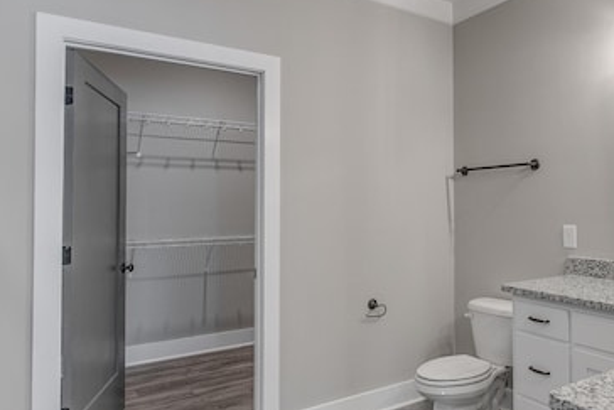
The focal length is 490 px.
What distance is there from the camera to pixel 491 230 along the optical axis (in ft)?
9.80

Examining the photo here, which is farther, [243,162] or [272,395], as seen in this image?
[243,162]

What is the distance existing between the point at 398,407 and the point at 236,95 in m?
2.97

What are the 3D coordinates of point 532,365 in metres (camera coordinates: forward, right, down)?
(2.11, 1.04, 0.74)

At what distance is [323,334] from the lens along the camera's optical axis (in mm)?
2876

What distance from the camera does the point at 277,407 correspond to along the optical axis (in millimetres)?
2704

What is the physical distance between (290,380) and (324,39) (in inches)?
77.4

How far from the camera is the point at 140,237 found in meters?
4.23

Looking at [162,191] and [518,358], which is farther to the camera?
[162,191]

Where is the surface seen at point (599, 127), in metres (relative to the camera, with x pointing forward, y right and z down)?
(2.31, 1.52, -0.40)

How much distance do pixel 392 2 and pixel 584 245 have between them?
191 centimetres

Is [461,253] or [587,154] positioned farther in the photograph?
[461,253]

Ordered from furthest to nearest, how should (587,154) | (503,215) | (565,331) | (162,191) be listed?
(162,191) > (503,215) > (587,154) > (565,331)

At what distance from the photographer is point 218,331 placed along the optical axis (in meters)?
4.53

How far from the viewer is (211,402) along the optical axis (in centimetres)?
333

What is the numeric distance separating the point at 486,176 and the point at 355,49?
116cm

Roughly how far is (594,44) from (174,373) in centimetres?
363

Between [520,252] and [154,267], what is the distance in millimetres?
2947

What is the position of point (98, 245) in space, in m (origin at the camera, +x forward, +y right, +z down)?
(2.78, -1.06, 0.21)

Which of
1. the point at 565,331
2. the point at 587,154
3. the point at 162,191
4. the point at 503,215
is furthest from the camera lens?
the point at 162,191

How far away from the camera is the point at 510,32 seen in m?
2.85

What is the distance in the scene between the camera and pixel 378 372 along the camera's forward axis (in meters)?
3.05

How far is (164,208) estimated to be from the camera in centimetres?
431
